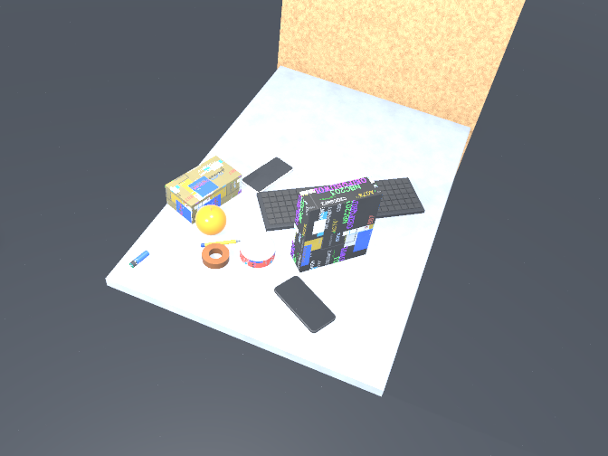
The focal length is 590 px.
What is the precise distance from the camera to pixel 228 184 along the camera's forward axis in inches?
58.52

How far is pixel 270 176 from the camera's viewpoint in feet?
5.242

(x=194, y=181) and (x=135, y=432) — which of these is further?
(x=135, y=432)

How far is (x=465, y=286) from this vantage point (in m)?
2.473

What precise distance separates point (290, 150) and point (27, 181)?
1498 millimetres

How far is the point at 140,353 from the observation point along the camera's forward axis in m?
2.119

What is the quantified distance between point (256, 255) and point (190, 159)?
155.6cm

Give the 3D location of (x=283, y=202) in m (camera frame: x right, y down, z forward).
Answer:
(-0.053, -0.067, 1.526)

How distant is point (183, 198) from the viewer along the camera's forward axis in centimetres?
143.0

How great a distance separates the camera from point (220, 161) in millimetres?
1532

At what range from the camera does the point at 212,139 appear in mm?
2932

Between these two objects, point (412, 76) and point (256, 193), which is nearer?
point (256, 193)

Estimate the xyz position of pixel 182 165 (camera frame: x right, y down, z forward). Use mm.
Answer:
(-574, -297, 2789)

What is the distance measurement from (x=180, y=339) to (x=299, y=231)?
1.035m

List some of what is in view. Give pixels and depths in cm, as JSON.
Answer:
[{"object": "phone", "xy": [267, 175], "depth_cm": 160.1}, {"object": "box", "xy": [204, 187], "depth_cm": 146.2}]

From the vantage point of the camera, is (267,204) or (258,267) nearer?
(258,267)

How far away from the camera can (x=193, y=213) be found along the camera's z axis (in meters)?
1.440

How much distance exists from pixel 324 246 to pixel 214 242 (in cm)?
27.1
